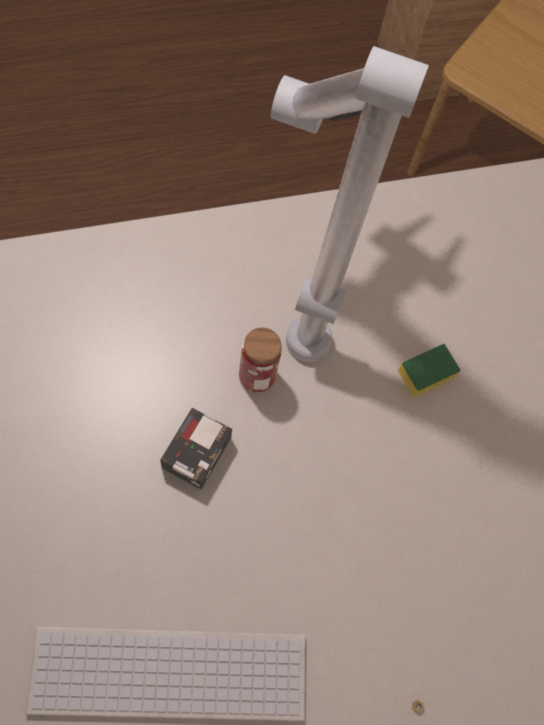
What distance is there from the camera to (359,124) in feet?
3.42

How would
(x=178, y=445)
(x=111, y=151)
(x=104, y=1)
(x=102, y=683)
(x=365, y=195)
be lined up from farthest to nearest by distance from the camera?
(x=104, y=1), (x=111, y=151), (x=178, y=445), (x=102, y=683), (x=365, y=195)

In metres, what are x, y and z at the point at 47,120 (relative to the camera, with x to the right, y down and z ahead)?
(-0.710, -0.766, 2.584)

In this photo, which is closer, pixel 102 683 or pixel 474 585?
pixel 102 683

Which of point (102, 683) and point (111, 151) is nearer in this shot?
point (102, 683)

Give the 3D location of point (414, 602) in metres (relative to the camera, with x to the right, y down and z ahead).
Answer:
(0.242, 0.407, 1.383)

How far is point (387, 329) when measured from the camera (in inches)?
61.78

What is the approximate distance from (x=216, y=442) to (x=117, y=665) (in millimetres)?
388

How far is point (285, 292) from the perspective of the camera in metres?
1.58

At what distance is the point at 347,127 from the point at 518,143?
57.0 cm

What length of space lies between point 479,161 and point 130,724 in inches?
80.77

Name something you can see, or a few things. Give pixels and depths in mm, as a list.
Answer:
- keyboard [167,674]: 1298 mm
- sponge [428,369]: 1502 mm

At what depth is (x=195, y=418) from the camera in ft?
4.63

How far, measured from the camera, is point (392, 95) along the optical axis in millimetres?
966

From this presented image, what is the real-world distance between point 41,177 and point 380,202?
1270mm

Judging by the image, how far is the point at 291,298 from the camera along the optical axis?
5.175ft

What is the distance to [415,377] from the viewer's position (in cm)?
149.4

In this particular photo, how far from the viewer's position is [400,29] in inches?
101.81
